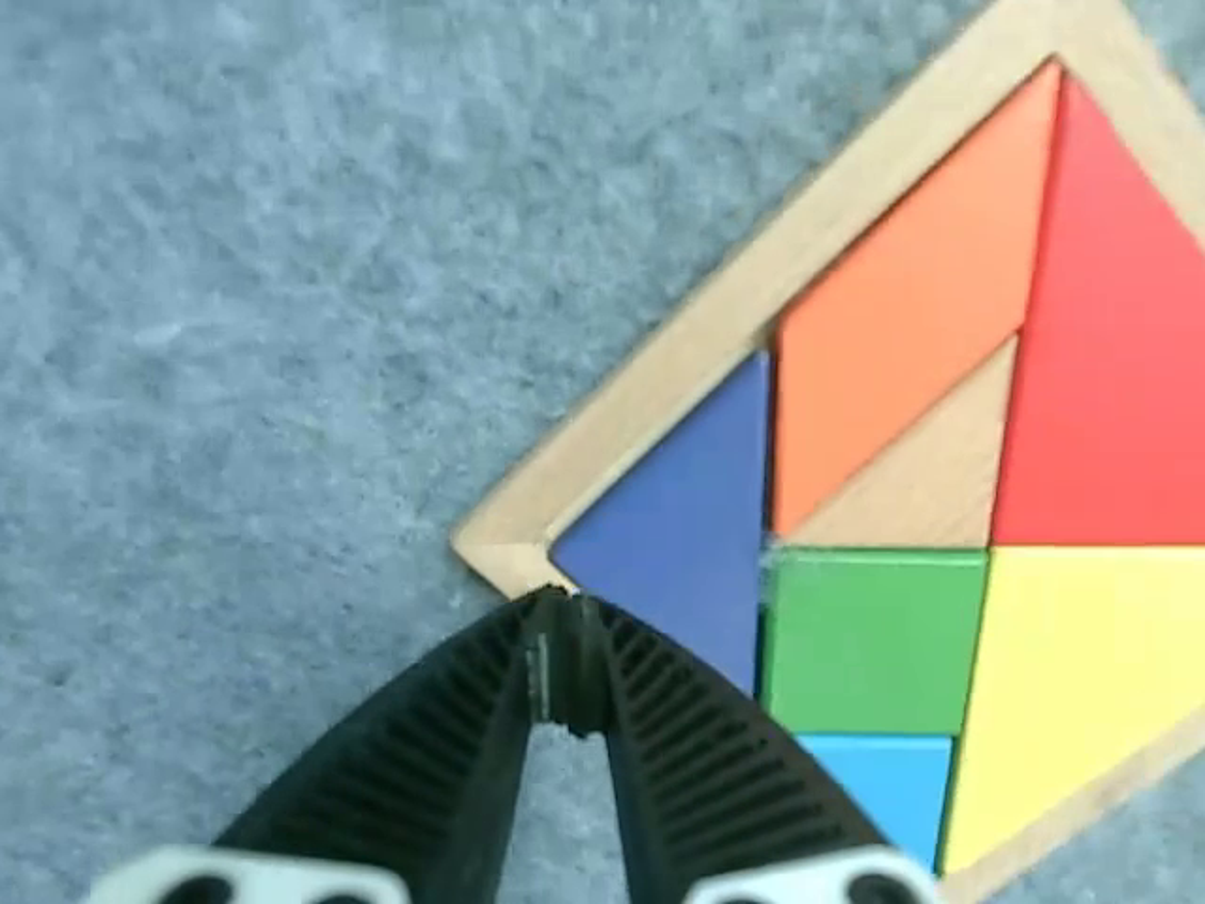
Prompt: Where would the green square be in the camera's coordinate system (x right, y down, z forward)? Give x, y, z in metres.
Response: (0.041, 0.029, 0.140)

